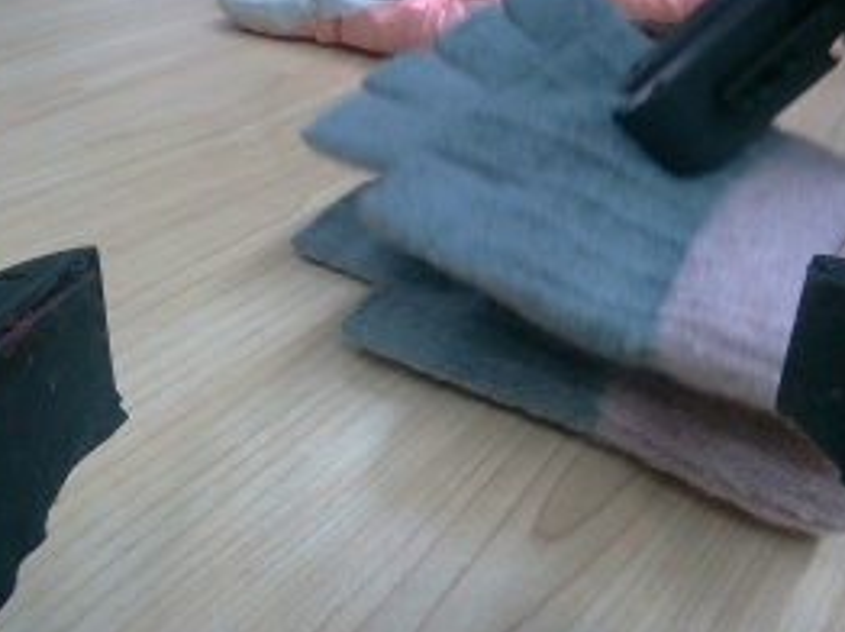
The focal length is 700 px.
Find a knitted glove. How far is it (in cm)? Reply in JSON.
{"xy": [424, 324], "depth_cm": 18.0}
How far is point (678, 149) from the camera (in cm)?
15.3
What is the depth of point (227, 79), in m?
0.330
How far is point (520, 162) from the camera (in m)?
0.161
